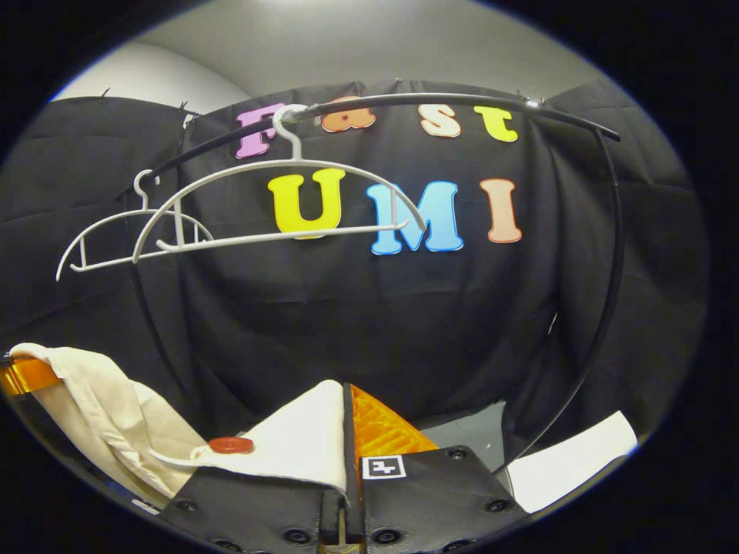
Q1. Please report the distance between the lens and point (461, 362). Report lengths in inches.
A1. 40.9 inches

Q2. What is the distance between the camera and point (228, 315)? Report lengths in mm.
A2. 971 millimeters

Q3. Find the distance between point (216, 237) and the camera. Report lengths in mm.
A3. 936 millimeters

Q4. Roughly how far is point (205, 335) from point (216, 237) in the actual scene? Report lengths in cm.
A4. 53.0 centimeters

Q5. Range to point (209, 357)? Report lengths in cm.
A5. 96.9 centimeters

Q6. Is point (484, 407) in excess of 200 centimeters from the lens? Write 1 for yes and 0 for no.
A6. 0

